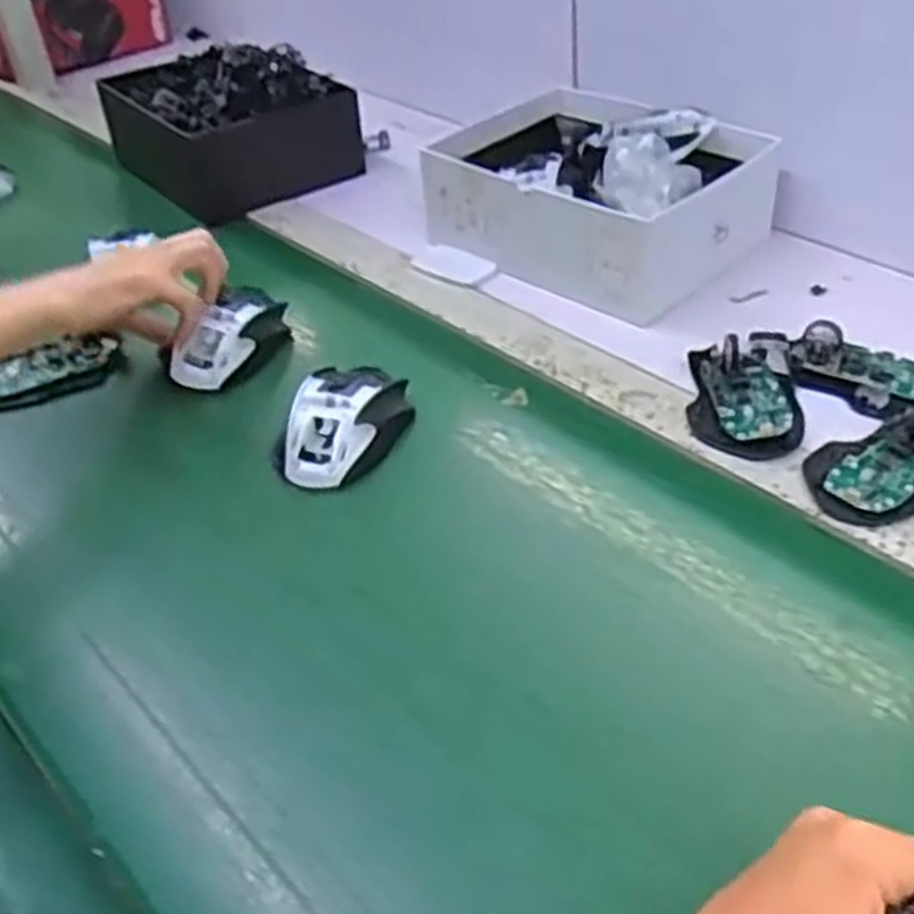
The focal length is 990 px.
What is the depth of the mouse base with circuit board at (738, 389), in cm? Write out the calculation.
Edges: (733, 333), (733, 455)
Real size ~ 8.2 cm
Size in pixels = 455 - 333 = 122 px
Distance from the camera = focal length * real size / size in pixels = 990 * 8.2 / 122 = 66.5 cm
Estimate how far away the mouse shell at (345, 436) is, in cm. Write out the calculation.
Edges: (285, 422), (414, 421)
Real size ~ 8.6 cm
Size in pixels = sqrt((414 - 285)**2 + (422 - 421)**2) = 129 px
Distance from the camera = focal length * real size / size in pixels = 990 * 8.6 / 129 = 66.0 cm
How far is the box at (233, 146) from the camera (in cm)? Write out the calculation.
Edges: (120, 164), (357, 92)
Real size ~ 25.6 cm
Size in pixels = sqrt((357 - 120)**2 + (164 - 92)**2) = 248 px
Distance from the camera = focal length * real size / size in pixels = 990 * 25.6 / 248 = 102.2 cm
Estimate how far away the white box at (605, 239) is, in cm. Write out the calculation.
Edges: (420, 151), (770, 233)
Real size ~ 30.6 cm
Size in pixels = sqrt((770 - 420)**2 + (233 - 151)**2) = 359 px
Distance from the camera = focal length * real size / size in pixels = 990 * 30.6 / 359 = 84.4 cm
